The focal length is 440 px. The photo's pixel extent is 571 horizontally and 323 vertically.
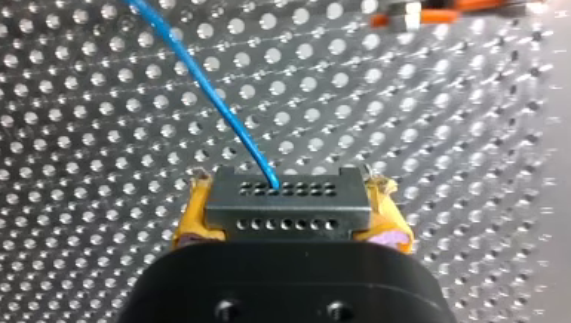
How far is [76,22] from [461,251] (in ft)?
0.97

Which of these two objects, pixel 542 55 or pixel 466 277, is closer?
pixel 542 55

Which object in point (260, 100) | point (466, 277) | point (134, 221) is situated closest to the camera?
point (260, 100)

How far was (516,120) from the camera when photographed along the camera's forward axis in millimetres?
266

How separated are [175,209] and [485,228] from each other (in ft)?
0.71

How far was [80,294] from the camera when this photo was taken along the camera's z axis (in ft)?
1.23

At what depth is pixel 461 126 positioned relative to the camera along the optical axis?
0.895 ft

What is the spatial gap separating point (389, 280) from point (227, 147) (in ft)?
0.77

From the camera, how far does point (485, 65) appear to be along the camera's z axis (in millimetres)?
258

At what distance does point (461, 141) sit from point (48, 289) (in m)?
0.35

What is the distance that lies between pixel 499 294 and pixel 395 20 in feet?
0.67

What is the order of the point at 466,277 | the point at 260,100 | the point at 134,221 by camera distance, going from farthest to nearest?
the point at 134,221, the point at 466,277, the point at 260,100

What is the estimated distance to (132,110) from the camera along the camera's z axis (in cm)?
30.4

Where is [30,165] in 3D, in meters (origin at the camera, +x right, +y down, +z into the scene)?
(-0.190, 0.003, 0.333)

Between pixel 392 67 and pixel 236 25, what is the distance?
97 mm

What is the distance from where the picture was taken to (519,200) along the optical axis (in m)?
0.28

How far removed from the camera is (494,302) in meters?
0.32

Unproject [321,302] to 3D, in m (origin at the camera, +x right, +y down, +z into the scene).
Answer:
(0.006, 0.023, 0.072)

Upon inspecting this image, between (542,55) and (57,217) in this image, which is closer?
(542,55)

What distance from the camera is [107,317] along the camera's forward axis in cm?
37.8

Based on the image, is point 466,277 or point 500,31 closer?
point 500,31

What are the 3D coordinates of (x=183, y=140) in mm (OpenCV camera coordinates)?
(-71, -15, 307)

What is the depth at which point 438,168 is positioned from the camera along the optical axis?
0.934ft
